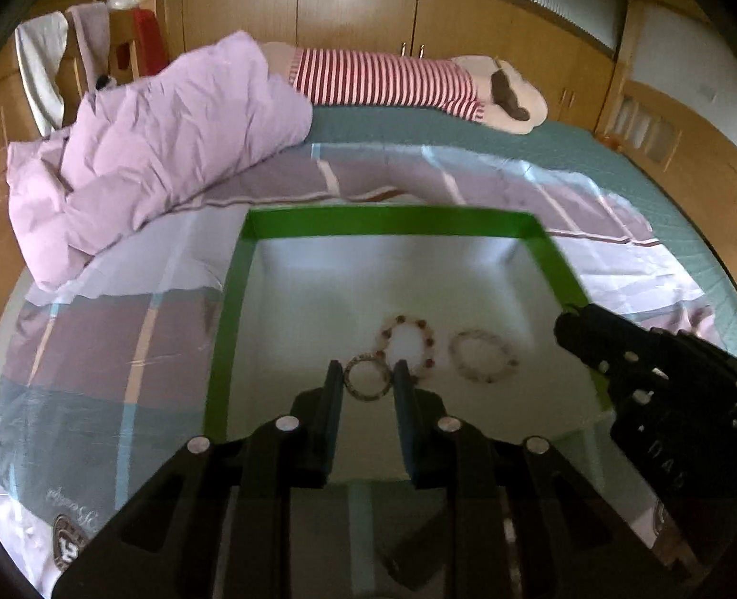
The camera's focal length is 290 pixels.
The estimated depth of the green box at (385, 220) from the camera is 249mm.
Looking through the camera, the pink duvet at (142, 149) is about 262mm away.
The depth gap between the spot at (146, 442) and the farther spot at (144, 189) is 114mm.
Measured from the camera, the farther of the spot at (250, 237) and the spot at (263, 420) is the spot at (250, 237).
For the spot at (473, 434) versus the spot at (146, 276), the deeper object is the spot at (146, 276).
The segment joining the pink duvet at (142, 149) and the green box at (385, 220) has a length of 338mm.
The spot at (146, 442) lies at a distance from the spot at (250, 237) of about 194mm.
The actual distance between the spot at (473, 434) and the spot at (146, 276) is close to 344mm.
